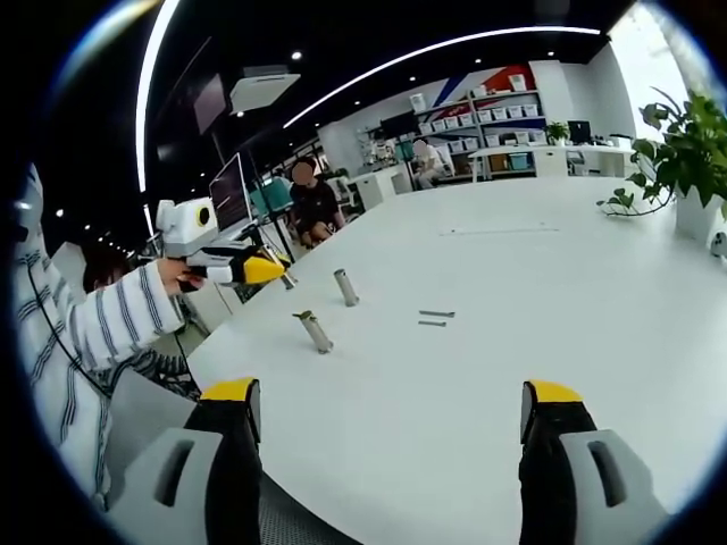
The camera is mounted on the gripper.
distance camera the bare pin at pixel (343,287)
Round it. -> 0.40 m
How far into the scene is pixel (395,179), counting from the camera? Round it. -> 3.86 m
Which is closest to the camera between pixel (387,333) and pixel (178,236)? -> Pixel (178,236)
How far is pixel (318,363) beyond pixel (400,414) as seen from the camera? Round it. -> 0.10 m
